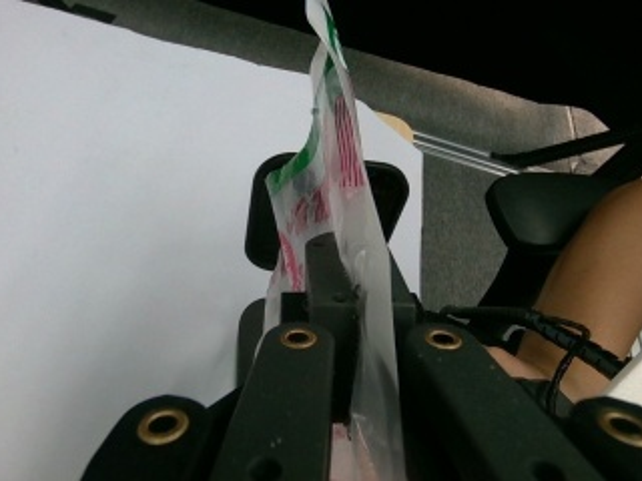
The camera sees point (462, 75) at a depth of 1416 millimetres.
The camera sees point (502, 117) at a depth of 1644 millimetres.
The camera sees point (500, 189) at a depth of 440 millimetres.
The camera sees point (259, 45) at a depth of 1438 millimetres.
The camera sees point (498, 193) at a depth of 439 millimetres.
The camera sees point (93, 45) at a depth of 425 millimetres.
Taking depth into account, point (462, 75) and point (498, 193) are 1127 millimetres apart.
